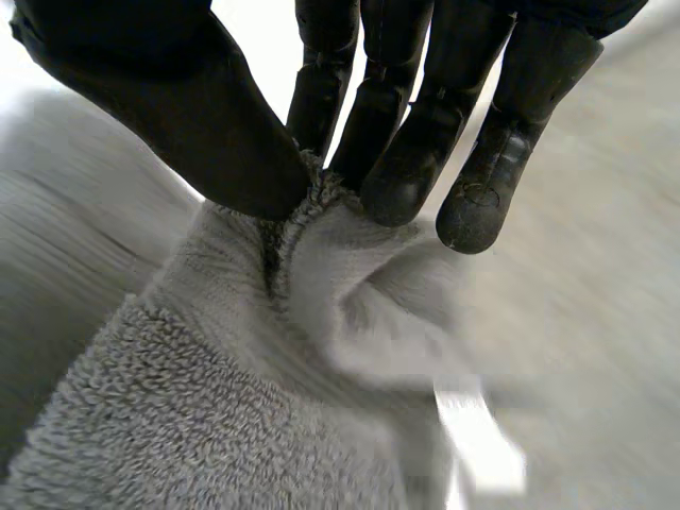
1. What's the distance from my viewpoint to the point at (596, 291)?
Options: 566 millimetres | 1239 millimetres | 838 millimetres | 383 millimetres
566 millimetres
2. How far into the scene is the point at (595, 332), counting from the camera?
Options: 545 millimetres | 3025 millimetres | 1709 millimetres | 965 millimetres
545 millimetres
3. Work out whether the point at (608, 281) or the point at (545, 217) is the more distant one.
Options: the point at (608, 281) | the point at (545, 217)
the point at (545, 217)
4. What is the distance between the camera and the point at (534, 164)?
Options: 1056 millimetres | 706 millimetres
706 millimetres
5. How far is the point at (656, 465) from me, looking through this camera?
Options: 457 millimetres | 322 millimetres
457 millimetres
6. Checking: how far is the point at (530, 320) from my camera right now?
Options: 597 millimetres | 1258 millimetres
597 millimetres
